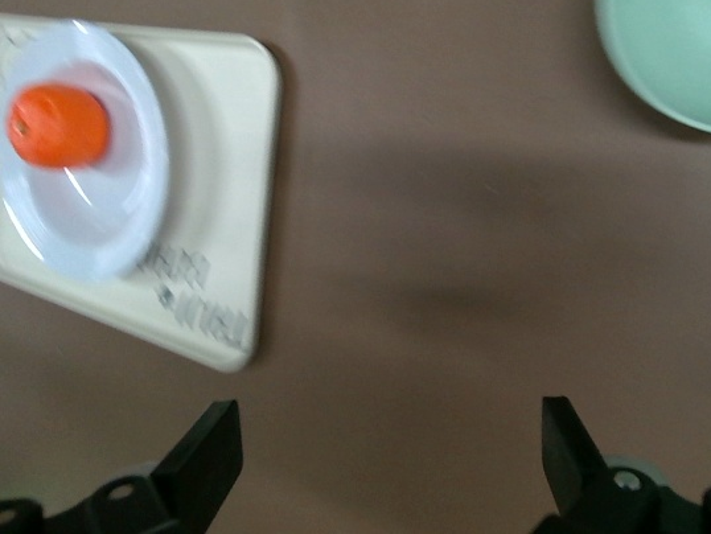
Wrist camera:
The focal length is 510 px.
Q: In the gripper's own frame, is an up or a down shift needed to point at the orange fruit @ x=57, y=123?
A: To aim directly at the orange fruit @ x=57, y=123, the end effector must shift, in its own frame, up.
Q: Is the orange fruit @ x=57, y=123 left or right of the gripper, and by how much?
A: I need to move sideways to line up with the orange fruit @ x=57, y=123, and the move is 287 mm to the left.
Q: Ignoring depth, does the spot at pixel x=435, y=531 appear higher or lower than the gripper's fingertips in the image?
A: In the image, the spot at pixel x=435, y=531 appears lower than the gripper's fingertips.
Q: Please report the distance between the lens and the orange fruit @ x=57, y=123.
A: The distance from the camera to the orange fruit @ x=57, y=123 is 413 mm.
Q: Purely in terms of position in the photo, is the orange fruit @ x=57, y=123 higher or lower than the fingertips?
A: In the photo, the orange fruit @ x=57, y=123 appears higher than the fingertips.
